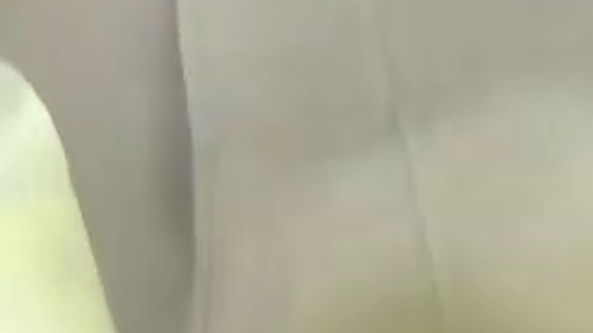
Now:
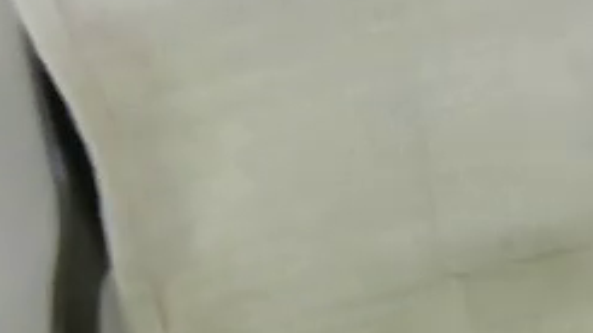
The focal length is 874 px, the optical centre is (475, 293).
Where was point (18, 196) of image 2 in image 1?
[151, 194]
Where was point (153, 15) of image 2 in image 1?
[224, 95]
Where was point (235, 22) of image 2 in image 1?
[268, 97]
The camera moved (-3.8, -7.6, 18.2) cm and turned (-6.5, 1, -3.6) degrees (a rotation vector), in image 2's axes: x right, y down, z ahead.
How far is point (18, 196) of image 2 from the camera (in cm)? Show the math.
In image 1: (151, 194)
Lens distortion: too large to triangulate
Depth ≈ 20.4 cm
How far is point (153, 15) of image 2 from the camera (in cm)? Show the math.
In image 1: (224, 95)
Lens distortion: too large to triangulate
Depth ≈ 19.7 cm
